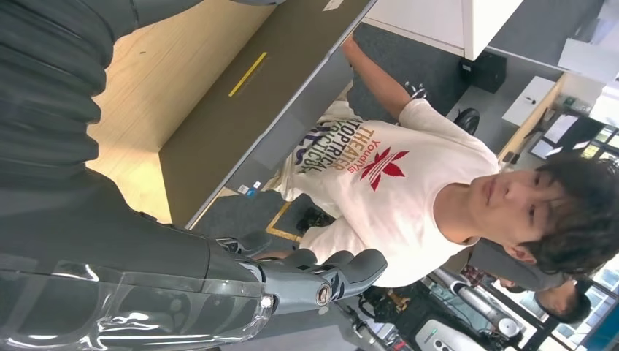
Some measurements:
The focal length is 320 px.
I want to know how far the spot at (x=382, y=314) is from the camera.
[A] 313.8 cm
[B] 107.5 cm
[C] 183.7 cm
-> C
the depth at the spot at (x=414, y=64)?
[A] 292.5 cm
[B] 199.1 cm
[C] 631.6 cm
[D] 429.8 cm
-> B
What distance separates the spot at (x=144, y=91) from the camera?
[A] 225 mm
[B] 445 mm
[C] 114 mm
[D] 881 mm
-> B
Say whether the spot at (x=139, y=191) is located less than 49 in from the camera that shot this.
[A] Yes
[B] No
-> A
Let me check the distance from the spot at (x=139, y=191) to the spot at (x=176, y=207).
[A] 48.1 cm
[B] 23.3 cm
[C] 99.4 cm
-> B
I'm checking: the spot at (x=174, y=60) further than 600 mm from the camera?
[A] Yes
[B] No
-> B
